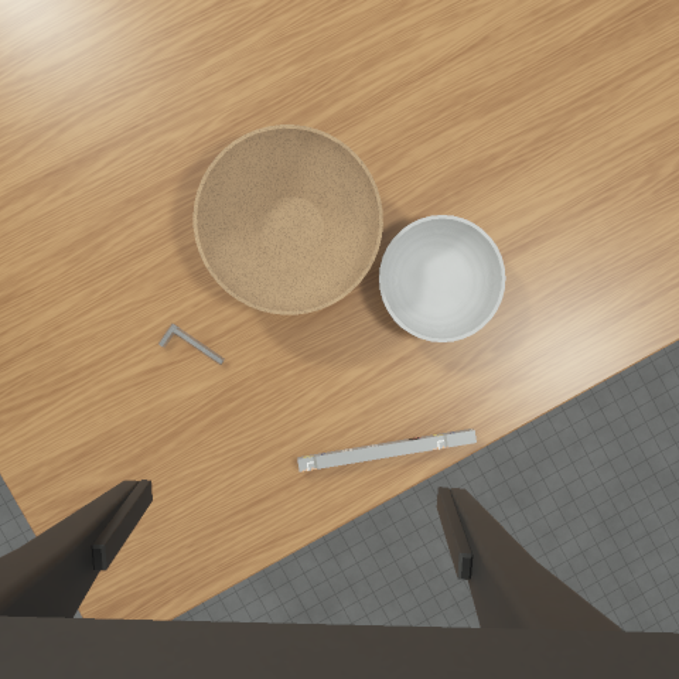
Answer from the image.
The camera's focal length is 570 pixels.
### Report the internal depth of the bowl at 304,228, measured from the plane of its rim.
About 4.2 cm.

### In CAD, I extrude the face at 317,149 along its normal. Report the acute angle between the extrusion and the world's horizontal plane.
About 41 deg.

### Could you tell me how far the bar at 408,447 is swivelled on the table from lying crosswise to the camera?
About 9 deg.

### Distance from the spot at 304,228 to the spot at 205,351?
About 13.7 cm.

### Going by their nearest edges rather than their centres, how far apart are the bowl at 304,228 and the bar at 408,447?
About 12.8 cm.

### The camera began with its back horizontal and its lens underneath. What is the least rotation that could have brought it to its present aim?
About 2 deg.

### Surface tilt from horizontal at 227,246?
About 42 deg.

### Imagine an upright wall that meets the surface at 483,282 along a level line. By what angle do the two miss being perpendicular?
About 42 deg.

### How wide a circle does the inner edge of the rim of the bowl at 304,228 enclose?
About 14.5 cm.

